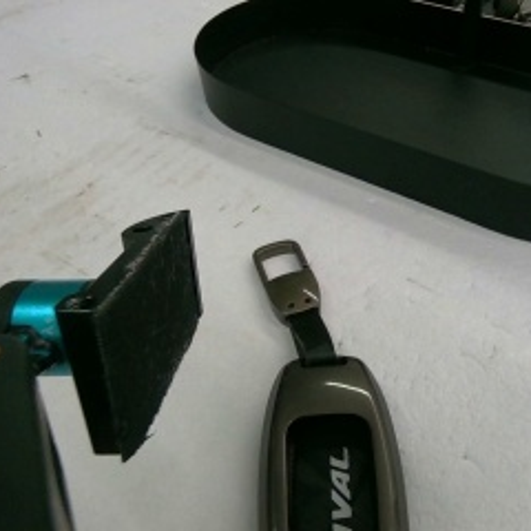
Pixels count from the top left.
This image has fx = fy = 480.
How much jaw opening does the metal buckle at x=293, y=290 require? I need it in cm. 2.0
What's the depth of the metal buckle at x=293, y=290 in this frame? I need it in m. 0.189
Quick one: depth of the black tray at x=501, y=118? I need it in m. 0.288
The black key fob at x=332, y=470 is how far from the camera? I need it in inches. 5.5
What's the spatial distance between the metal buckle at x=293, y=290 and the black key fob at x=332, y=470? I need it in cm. 7.1
